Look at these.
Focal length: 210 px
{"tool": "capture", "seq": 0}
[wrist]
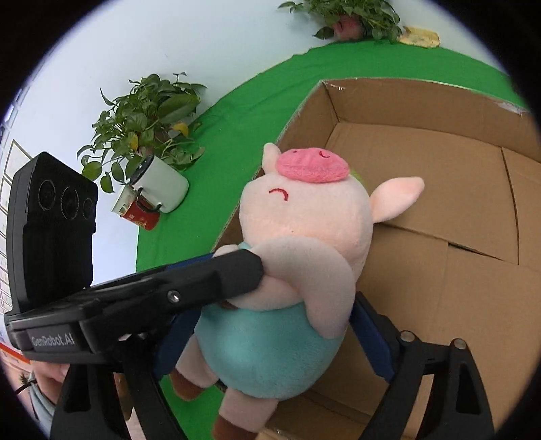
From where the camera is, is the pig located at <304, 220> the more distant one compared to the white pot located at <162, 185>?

No.

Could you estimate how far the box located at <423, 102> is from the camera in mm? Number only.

167

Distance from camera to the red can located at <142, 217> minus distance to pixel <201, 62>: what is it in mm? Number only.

-181

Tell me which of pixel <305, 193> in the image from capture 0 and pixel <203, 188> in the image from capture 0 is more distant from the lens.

pixel <203, 188> in the image from capture 0

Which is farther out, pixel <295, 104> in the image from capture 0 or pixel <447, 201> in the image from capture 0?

pixel <295, 104> in the image from capture 0

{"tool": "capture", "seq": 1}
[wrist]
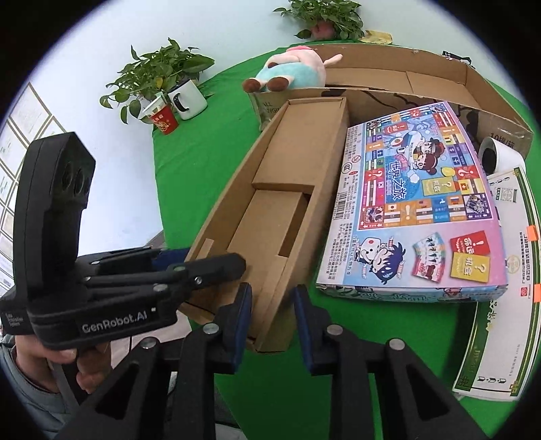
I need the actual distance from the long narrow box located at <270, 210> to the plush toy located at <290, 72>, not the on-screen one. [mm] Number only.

209

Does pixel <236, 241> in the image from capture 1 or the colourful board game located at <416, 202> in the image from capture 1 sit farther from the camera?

pixel <236, 241> in the image from capture 1

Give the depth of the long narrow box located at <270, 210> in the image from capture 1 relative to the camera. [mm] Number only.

161

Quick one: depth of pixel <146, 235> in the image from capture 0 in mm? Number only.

406

